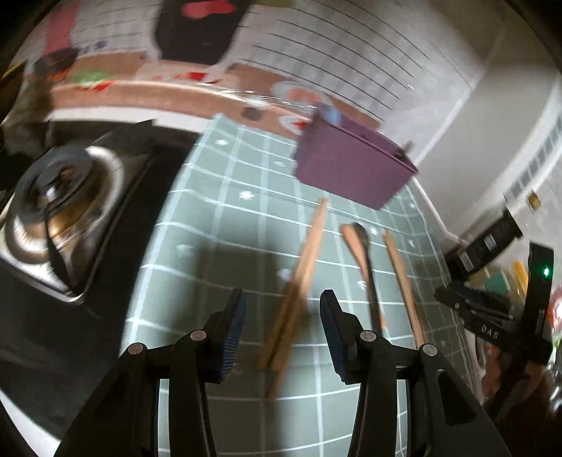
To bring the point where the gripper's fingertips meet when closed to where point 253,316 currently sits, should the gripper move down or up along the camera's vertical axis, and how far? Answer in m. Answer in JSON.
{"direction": "down", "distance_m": 0.032}

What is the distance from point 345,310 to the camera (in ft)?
0.69

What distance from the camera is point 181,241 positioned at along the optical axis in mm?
181

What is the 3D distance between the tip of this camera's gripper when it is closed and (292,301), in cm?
6.9

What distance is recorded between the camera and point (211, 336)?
0.253ft

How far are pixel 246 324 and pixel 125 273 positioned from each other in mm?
111

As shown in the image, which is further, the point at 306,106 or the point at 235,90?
the point at 306,106

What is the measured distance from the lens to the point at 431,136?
1.230 feet

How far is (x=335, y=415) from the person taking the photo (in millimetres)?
138

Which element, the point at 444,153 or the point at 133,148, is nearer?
the point at 133,148

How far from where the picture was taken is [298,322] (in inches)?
7.28

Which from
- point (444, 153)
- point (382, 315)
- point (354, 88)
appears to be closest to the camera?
point (382, 315)

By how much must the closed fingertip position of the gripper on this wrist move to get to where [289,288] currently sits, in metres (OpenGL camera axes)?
(0.008, -0.014, -0.071)

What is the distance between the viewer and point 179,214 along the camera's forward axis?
19.6cm

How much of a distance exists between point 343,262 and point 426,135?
15.18 inches

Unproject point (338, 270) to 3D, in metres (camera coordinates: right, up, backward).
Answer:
(0.065, -0.038, -0.242)

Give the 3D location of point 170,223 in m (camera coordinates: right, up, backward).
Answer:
(-0.104, 0.013, -0.185)

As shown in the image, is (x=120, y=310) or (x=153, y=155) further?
(x=153, y=155)

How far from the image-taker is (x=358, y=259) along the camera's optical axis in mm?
261

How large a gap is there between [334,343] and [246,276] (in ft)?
0.42

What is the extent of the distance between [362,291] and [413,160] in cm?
38.9

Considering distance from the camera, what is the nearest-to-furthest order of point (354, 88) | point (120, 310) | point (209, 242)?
point (120, 310), point (209, 242), point (354, 88)

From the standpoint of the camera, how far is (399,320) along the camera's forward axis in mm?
229

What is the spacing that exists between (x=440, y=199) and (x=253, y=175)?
382 mm

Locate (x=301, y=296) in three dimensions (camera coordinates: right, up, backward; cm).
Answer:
(1.9, -5.6, -20.0)

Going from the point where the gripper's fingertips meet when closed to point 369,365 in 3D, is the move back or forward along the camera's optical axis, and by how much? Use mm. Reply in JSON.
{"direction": "back", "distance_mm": 70}

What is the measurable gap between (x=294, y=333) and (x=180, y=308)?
0.10 metres
